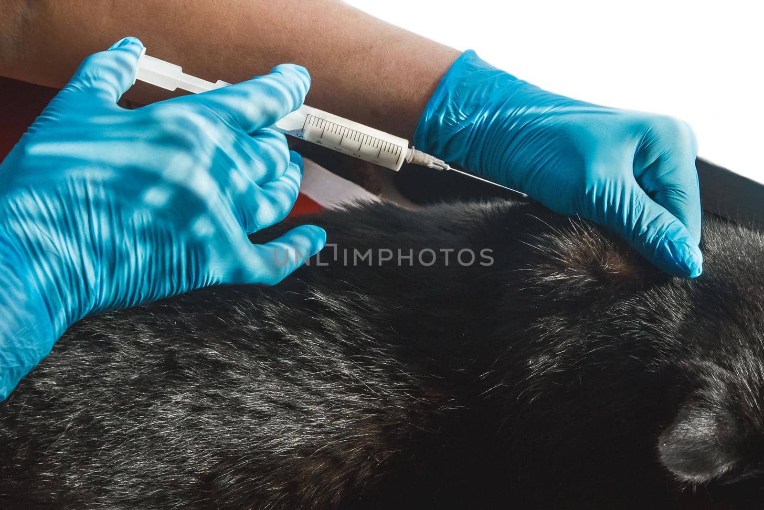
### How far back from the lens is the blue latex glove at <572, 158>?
Close to 281 millimetres.

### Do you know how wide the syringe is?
It's about 14 millimetres across.

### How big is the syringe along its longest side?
Maybe 172 millimetres.

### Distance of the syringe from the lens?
Roughly 301 millimetres.

